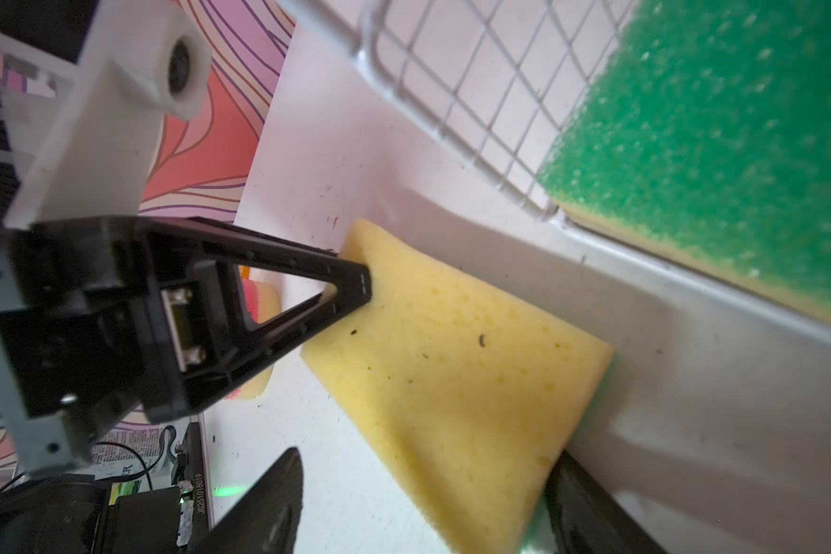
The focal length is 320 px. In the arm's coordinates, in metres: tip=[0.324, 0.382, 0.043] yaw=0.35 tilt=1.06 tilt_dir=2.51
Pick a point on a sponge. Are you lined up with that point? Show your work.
Sponge: pixel (449, 369)
Going straight down, the gripper lands at: (458, 458)
Error right in the image ≈ -0.003 m
Error up in the image ≈ 0.028 m
Image right, in the arm's axes = (cos(yaw), sin(yaw)) = (cos(0.35), sin(0.35)) = (0.939, 0.343)
Image up, in the arm's axes = (-sin(yaw), cos(yaw)) = (-0.343, 0.939)
Move = error right × image right + error up × image up = -0.003 × (0.939, 0.343) + 0.028 × (-0.343, 0.939) = (-0.012, 0.025) m
New position = tip + move = (0.324, 0.382) + (-0.012, 0.025) = (0.312, 0.407) m
Length of the move = √((-0.012)² + 0.025²) = 0.028 m
Lined up (within 0.02 m)? 0.028 ≥ 0.02, so no
